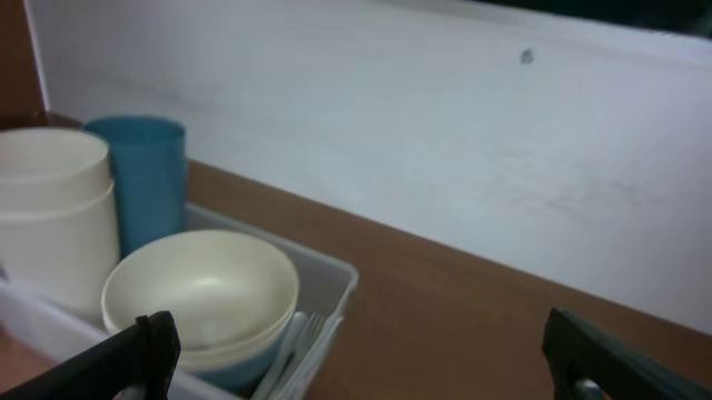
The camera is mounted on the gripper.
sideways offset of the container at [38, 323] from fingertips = 26.0 centimetres to the left
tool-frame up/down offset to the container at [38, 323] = 14.5 centimetres down
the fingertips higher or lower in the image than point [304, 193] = Lower
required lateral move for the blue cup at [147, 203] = Left
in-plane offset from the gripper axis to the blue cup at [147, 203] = 20.6 centimetres to the left and 8.1 centimetres down
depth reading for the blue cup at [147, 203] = 35.6 centimetres
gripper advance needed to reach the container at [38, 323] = 15.2 centimetres
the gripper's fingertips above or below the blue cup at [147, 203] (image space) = Below
